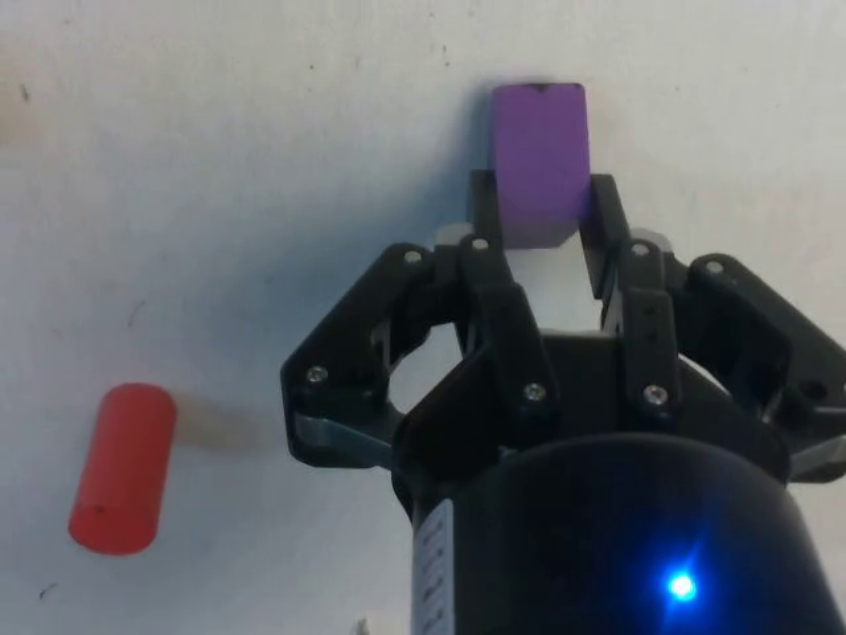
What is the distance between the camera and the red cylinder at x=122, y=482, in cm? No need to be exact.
28
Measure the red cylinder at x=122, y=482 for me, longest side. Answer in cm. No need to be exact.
7
